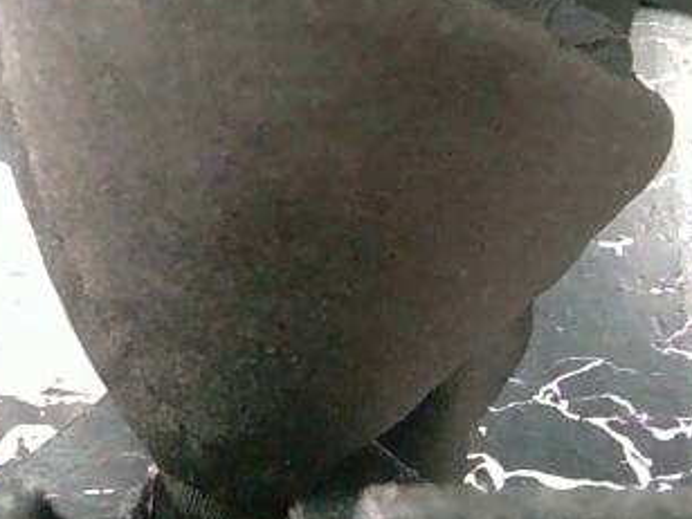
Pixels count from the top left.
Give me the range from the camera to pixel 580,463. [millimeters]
In this image, the depth of pixel 580,463 is roughly 495 mm.
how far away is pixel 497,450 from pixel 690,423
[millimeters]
Measured point to point, pixel 690,423 and pixel 497,450 are 428 mm apart.
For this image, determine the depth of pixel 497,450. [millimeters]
From where the picture was taken, pixel 497,450 is about 93 mm away.
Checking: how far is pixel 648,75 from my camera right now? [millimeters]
Looking through the camera, pixel 648,75 is about 494 mm away.
